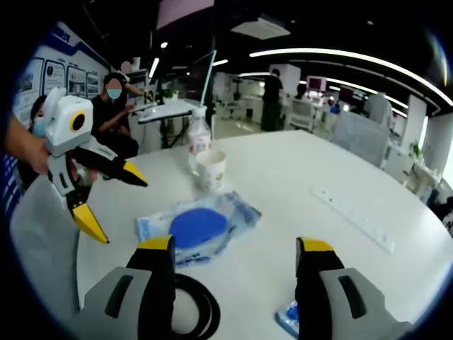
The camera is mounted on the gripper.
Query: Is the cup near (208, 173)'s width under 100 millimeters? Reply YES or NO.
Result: YES.
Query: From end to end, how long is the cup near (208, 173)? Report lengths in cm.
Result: 9.6
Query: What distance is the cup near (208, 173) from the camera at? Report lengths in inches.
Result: 12.0
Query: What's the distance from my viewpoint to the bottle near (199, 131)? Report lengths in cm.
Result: 34.4
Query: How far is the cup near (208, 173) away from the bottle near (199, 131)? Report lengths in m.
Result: 0.111
